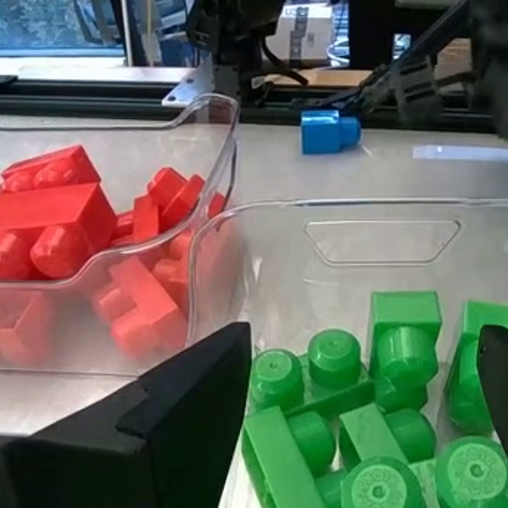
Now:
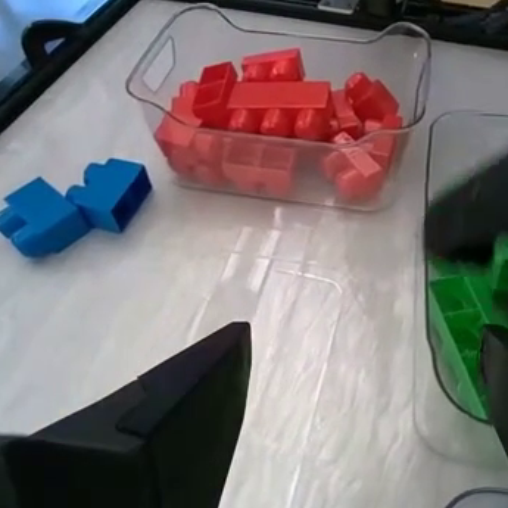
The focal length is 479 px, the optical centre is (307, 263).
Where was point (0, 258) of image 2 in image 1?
out of view
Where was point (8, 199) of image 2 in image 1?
out of view
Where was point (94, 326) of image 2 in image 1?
out of view
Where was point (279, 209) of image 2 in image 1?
[28, 385]
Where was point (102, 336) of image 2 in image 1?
out of view
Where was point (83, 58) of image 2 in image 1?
out of view
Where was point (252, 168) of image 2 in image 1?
out of view
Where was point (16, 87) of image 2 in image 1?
out of view
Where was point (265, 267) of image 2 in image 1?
out of view
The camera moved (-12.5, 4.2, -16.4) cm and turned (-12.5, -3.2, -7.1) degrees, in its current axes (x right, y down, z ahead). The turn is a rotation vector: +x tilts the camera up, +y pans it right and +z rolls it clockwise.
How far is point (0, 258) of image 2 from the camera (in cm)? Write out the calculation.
Same point in image 1: out of view, so can't triangulate
Depth by eye ≈ 43.0 cm
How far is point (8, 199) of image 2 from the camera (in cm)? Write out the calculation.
Same point in image 1: out of view, so can't triangulate
Depth by eye ≈ 42.6 cm
